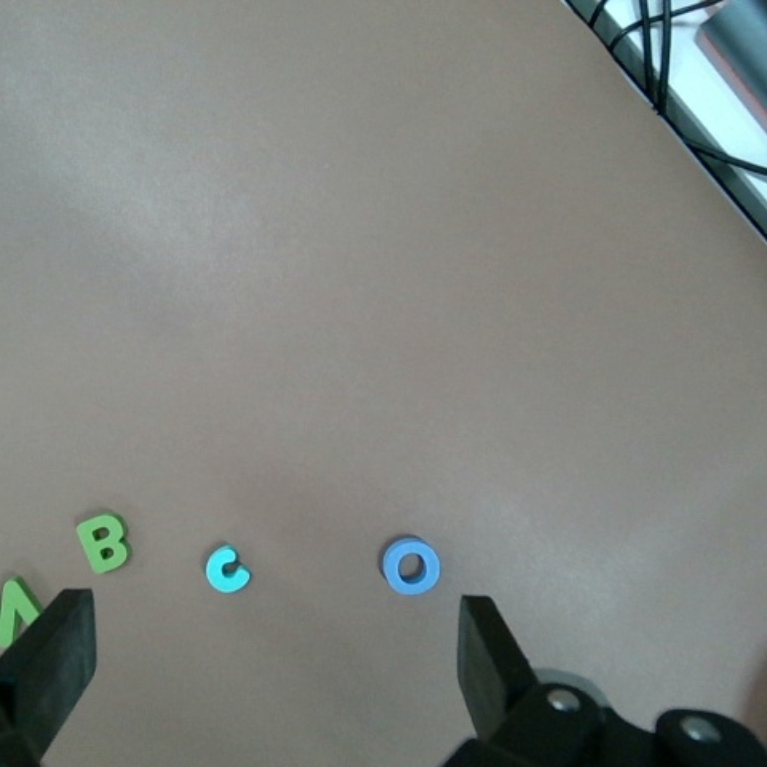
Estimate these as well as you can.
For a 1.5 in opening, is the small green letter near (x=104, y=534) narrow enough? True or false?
true
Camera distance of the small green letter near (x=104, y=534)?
approximately 14 in
